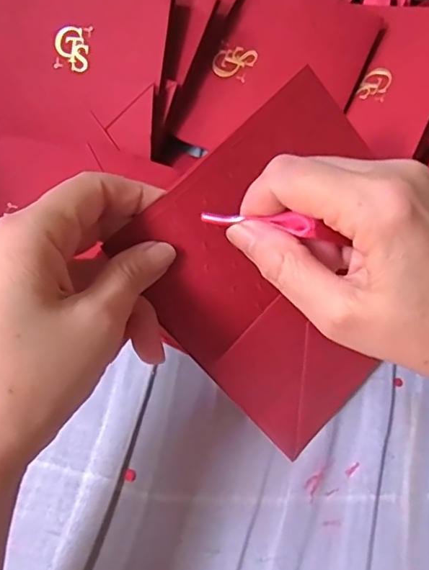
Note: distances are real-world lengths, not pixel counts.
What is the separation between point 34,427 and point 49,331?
0.030 metres

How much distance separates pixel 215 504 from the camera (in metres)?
0.250

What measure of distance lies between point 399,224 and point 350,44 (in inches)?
9.78

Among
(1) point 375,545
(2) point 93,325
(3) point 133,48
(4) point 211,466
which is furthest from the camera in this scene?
(3) point 133,48

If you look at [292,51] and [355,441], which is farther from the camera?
[292,51]

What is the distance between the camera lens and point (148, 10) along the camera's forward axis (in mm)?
348

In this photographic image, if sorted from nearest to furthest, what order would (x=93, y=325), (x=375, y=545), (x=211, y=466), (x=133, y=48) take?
1. (x=93, y=325)
2. (x=375, y=545)
3. (x=211, y=466)
4. (x=133, y=48)

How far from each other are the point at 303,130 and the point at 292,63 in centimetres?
14.6

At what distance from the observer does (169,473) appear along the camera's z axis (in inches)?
10.20

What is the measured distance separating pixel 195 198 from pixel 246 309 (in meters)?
0.056

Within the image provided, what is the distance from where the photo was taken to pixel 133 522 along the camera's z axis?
247 mm

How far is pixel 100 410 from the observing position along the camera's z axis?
27.7cm

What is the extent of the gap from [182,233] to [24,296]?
0.079 metres

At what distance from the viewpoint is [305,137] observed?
0.823ft

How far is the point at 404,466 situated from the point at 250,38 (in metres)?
0.304

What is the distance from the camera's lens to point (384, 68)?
36.0 centimetres

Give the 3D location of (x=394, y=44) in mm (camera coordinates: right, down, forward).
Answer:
(130, -173, 365)

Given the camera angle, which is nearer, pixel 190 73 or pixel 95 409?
pixel 95 409

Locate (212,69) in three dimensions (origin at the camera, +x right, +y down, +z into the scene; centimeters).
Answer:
(-0.2, -16.0, 37.5)

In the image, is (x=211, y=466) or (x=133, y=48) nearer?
(x=211, y=466)

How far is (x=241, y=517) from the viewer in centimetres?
24.6

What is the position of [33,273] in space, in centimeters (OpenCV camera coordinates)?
(-6.0, -0.4, 17.0)

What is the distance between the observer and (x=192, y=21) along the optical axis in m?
0.356
